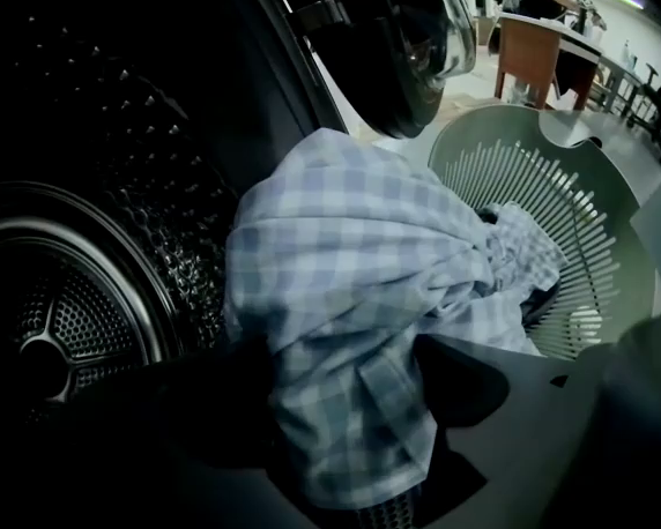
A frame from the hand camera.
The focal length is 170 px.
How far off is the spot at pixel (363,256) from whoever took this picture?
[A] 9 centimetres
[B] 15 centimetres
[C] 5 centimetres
[A] 9 centimetres
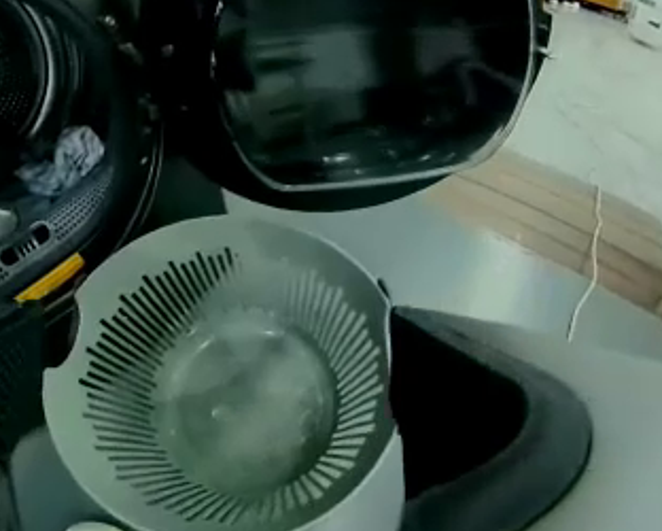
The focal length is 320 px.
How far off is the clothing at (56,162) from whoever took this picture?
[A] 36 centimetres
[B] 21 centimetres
[A] 36 centimetres
